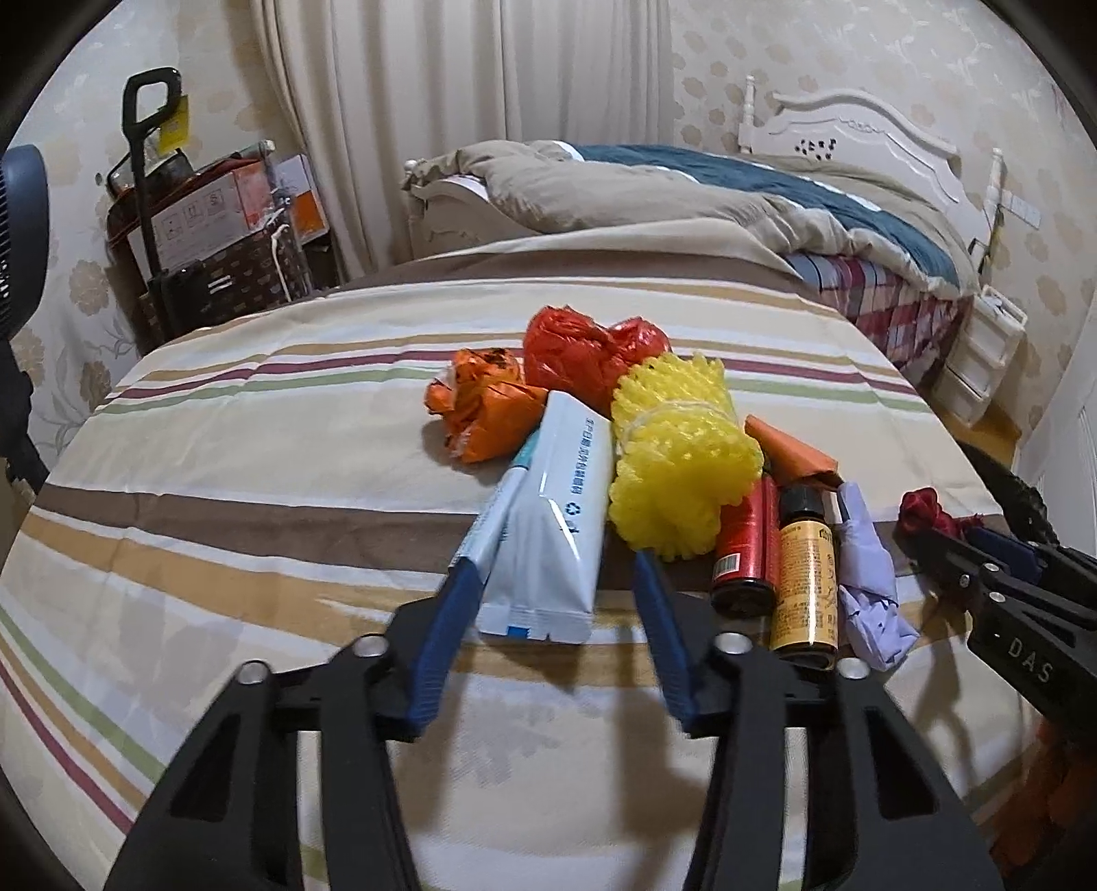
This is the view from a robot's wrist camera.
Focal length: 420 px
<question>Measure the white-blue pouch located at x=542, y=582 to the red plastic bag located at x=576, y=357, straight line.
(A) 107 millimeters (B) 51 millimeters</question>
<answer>(A) 107 millimeters</answer>
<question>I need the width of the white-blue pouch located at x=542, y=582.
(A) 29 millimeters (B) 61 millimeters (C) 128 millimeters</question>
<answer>(A) 29 millimeters</answer>
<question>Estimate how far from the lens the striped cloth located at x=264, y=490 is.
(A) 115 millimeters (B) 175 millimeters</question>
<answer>(B) 175 millimeters</answer>
